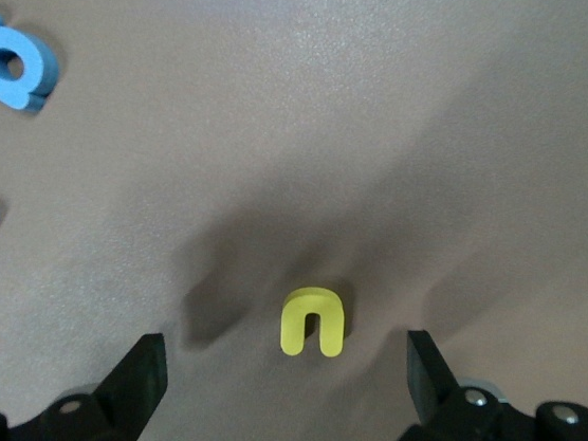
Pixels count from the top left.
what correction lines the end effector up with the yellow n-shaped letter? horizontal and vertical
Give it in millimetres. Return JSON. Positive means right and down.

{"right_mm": 8, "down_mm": -21}

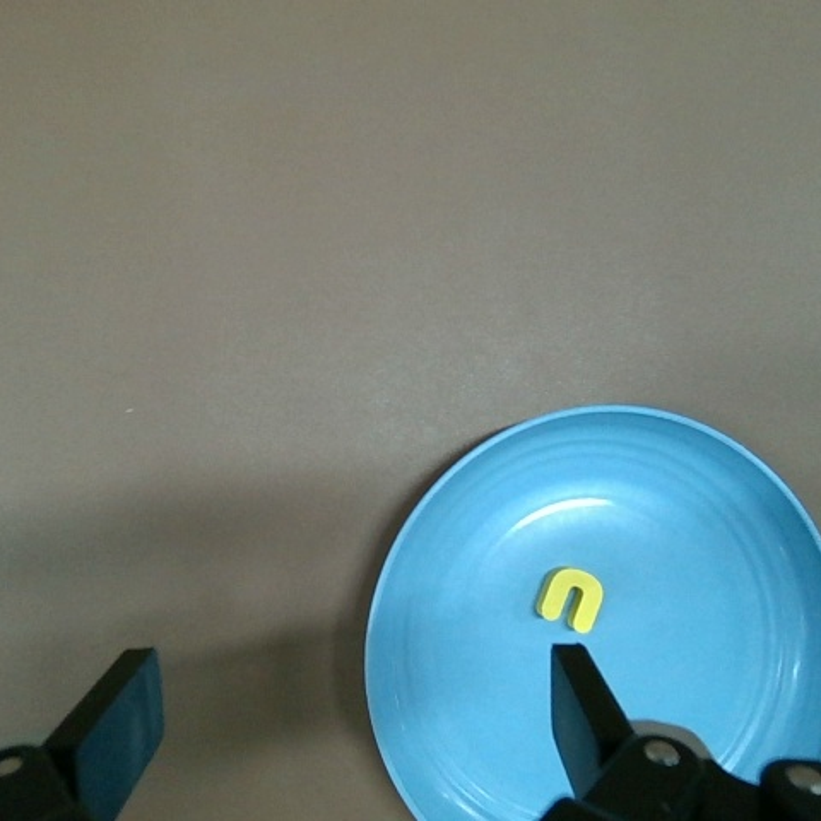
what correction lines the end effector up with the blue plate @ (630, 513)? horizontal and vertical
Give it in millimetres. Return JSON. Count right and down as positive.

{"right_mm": 109, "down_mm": -4}

